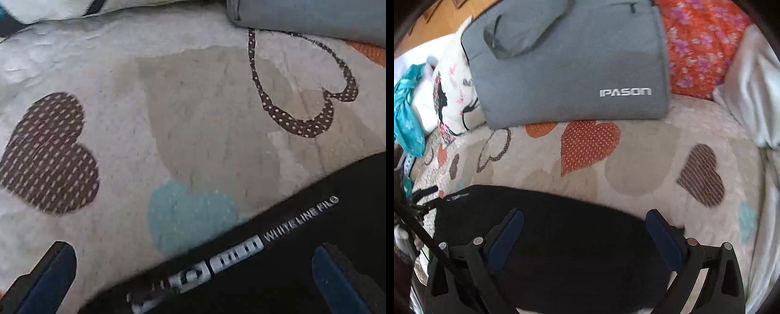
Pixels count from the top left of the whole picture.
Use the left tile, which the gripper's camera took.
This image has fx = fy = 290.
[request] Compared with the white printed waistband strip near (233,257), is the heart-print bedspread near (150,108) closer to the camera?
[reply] No.
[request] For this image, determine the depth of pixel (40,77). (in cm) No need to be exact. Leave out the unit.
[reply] 18
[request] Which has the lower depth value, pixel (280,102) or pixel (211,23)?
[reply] pixel (280,102)
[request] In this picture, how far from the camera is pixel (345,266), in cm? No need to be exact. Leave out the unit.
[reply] 9
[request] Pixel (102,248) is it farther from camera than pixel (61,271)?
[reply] Yes.
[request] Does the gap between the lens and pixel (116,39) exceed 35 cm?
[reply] No.
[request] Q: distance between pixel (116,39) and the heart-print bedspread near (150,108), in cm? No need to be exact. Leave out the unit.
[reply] 7
